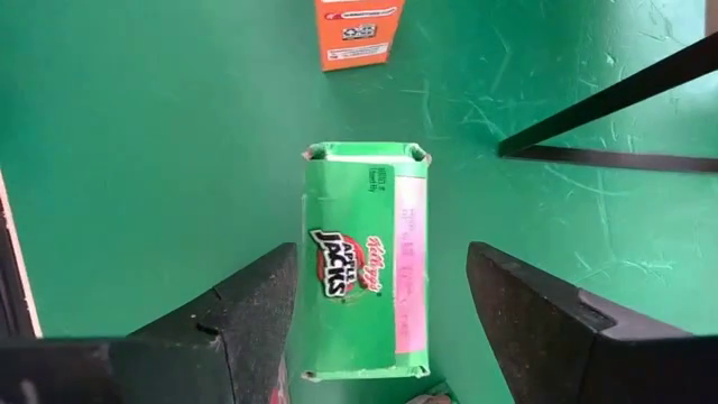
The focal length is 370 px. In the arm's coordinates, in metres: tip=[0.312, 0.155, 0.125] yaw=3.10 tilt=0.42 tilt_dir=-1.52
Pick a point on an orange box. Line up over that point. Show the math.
Orange box: pixel (357, 23)
Where the gripper would land: (391, 262)
Gap right in the picture ≈ -0.013 m
Gap up in the picture ≈ 0.111 m
Picture right, in the arm's axes = (cos(yaw), sin(yaw)) = (cos(3.10), sin(3.10)) = (-0.999, 0.042)
Picture up, in the arm's axes = (-sin(yaw), cos(yaw)) = (-0.042, -0.999)
Move = gap right · picture right + gap up · picture up = -0.013 · (-0.999, 0.042) + 0.111 · (-0.042, -0.999) = (0.008, -0.111) m
Goal = tip + move = (0.312, 0.155) + (0.008, -0.111) = (0.320, 0.044) m
Distance to move = √(0.008² + (-0.111)²) = 0.111 m
Lined up already (within 0.02 m)? 0.111 ≥ 0.02, so no
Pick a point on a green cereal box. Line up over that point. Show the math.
Green cereal box: pixel (362, 295)
Where the gripper would land: (391, 262)
Gap right in the picture ≈ -0.009 m
Gap up in the picture ≈ -0.007 m
Picture right, in the arm's axes = (cos(yaw), sin(yaw)) = (cos(3.10), sin(3.10)) = (-0.999, 0.042)
Picture up, in the arm's axes = (-sin(yaw), cos(yaw)) = (-0.042, -0.999)
Move = gap right · picture right + gap up · picture up = -0.009 · (-0.999, 0.042) + (-0.007) · (-0.042, -0.999) = (0.009, 0.007) m
Goal = tip + move = (0.312, 0.155) + (0.009, 0.007) = (0.321, 0.162) m
Distance to move = √(0.009² + 0.007²) = 0.011 m
Lined up already (within 0.02 m)? 0.011 < 0.02, so yes
